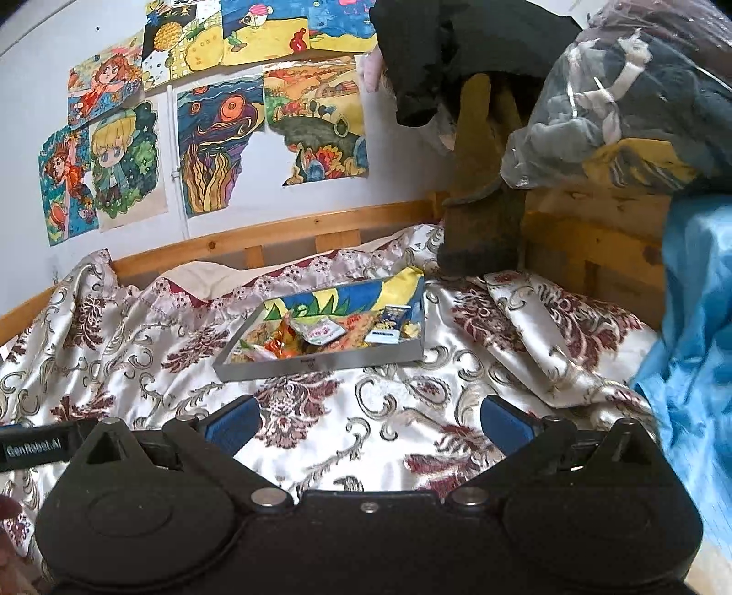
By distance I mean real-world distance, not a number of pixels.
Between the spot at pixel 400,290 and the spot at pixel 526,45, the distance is 522 mm.
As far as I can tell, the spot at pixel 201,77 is 701 mm from the camera.
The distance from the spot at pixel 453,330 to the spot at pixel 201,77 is 934 mm.
